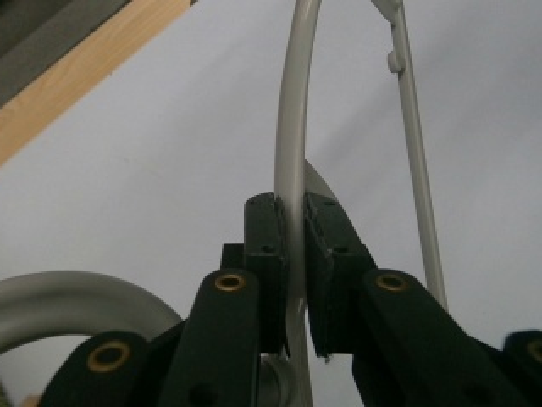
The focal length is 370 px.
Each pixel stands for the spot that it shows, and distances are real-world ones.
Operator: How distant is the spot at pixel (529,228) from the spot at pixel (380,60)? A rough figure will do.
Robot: 7 inches.
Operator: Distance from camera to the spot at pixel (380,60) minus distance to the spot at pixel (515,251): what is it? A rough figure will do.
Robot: 3 inches.
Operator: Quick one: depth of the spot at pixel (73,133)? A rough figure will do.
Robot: 14 inches.
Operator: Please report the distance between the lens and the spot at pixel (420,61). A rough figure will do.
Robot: 13 inches.
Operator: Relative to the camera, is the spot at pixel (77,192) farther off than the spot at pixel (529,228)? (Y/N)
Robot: Y.
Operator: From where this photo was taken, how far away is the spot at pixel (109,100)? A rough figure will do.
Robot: 14 inches.
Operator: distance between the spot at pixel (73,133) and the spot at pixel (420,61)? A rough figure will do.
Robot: 13 inches.
